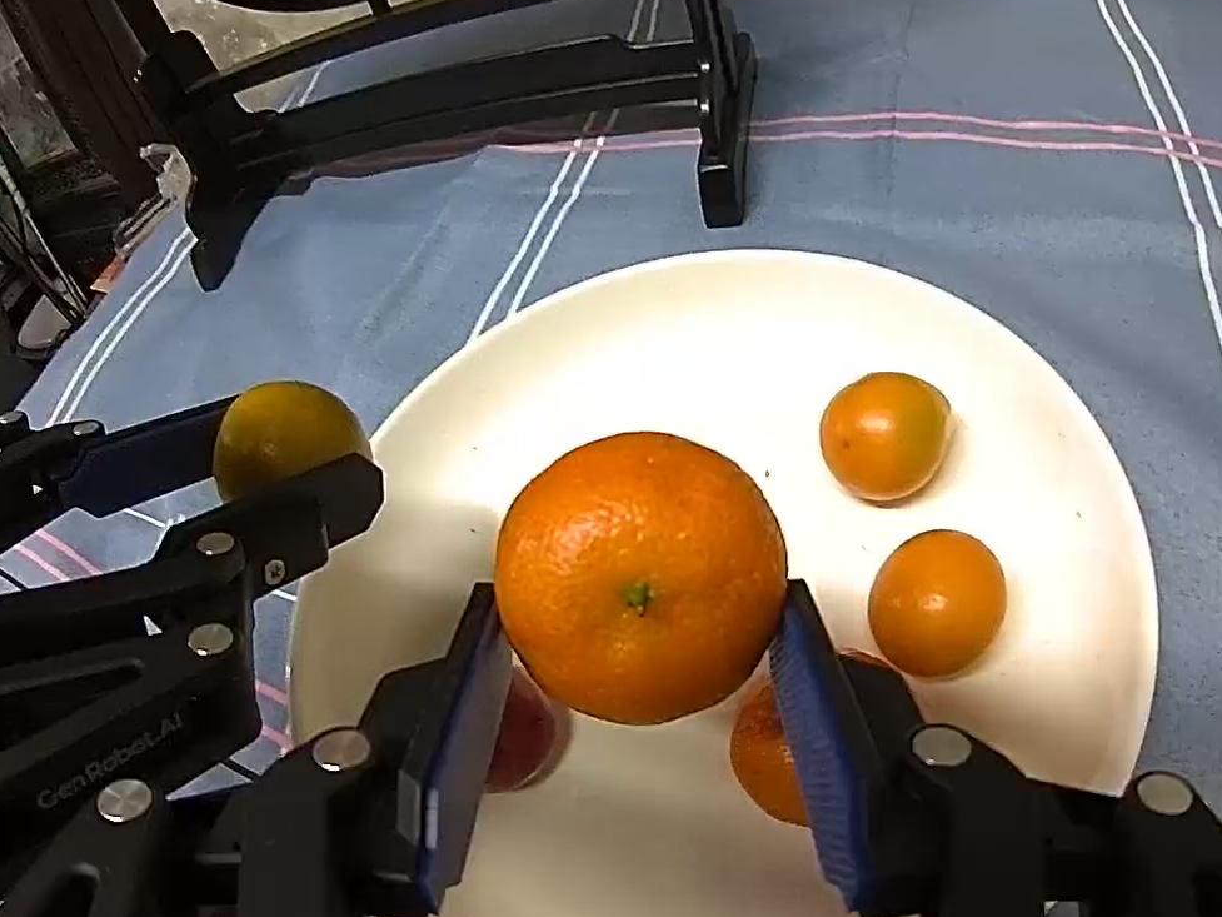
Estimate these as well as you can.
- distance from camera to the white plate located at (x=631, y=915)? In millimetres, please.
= 173
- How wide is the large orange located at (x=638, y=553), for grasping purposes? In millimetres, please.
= 42
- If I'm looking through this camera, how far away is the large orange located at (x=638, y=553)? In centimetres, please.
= 10.0
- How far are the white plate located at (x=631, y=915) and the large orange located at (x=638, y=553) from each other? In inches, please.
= 5.4
